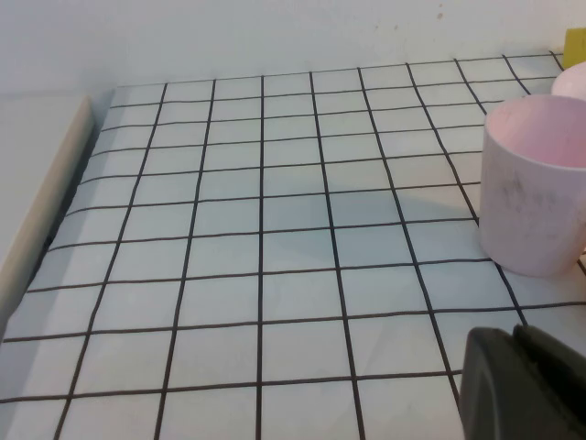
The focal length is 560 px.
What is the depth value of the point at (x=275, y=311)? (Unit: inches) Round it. 13 in
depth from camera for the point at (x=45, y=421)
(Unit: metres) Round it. 0.30 m
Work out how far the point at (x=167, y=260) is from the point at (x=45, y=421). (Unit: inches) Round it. 5 in
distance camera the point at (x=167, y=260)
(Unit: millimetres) 385 mm
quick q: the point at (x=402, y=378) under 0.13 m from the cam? No
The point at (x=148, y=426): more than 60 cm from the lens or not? No
